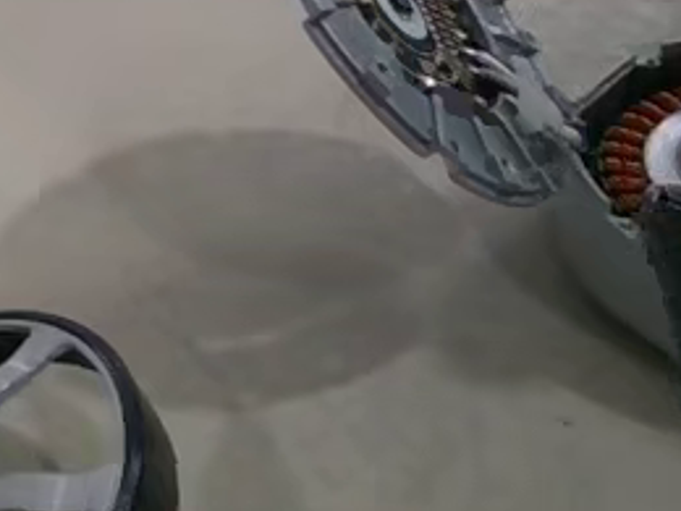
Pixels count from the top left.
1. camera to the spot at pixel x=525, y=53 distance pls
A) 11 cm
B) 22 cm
B
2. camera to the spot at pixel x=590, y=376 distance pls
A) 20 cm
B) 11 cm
A
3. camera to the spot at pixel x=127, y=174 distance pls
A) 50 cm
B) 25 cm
B
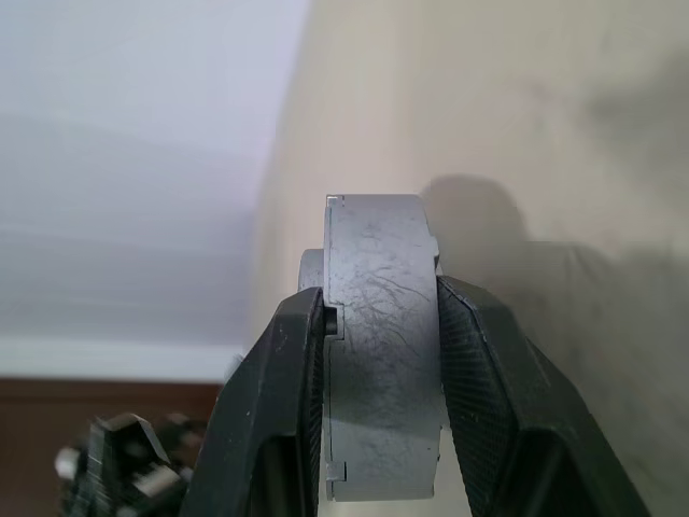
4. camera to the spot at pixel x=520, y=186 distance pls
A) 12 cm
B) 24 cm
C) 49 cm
A
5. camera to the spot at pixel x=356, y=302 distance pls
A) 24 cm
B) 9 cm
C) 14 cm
B
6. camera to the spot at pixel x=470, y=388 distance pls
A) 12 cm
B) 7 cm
B
